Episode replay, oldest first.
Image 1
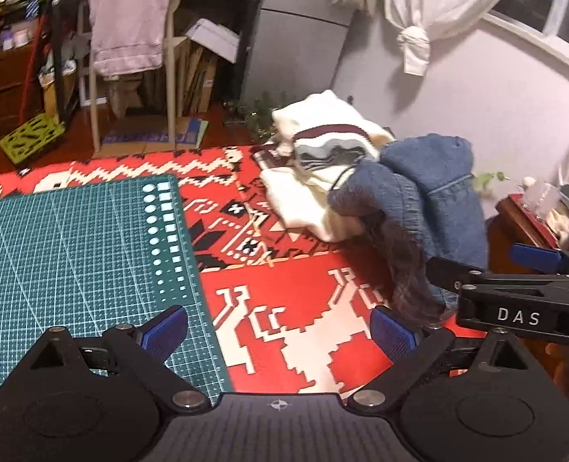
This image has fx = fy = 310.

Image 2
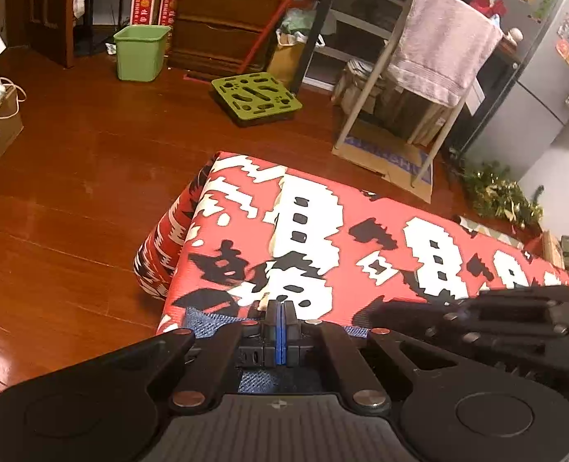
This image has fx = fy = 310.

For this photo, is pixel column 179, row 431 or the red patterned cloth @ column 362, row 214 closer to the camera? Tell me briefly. Pixel column 179, row 431 is closest.
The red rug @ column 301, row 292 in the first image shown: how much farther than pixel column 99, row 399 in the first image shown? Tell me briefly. My estimate is 23.1 cm.
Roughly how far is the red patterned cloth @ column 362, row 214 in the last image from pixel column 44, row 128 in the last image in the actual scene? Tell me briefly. Looks like 124.2 cm.
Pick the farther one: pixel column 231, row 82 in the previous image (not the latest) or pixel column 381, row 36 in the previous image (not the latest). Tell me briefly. I'd go with pixel column 231, row 82 in the previous image (not the latest).
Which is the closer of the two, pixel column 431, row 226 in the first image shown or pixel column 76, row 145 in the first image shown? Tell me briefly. The closer one is pixel column 431, row 226 in the first image shown.
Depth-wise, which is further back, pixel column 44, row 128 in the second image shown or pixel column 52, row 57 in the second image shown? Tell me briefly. Pixel column 52, row 57 in the second image shown is deeper.
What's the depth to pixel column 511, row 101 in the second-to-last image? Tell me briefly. Around 79.0 cm.
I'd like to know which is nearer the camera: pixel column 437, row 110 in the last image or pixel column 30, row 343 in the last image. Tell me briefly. I'd say pixel column 30, row 343 in the last image.
